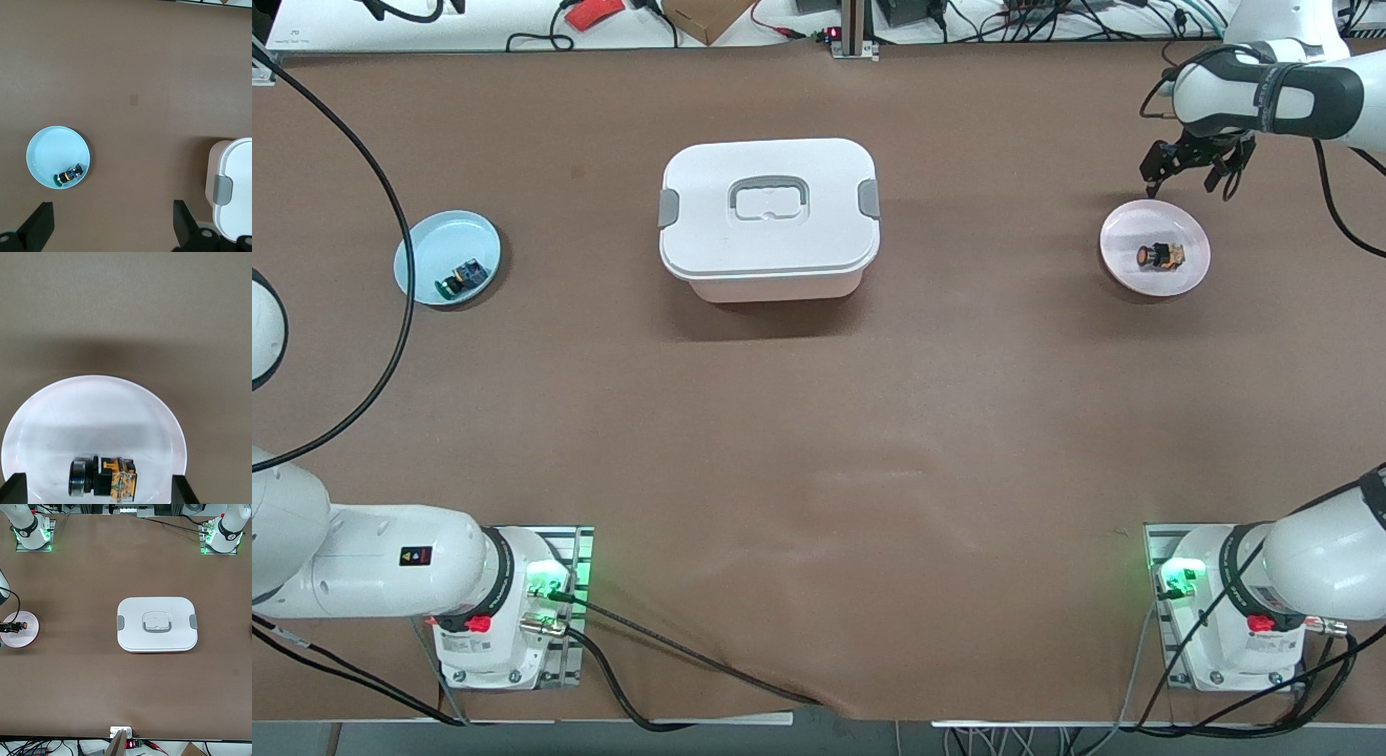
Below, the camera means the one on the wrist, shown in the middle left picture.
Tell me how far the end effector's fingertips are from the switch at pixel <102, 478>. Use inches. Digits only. 3
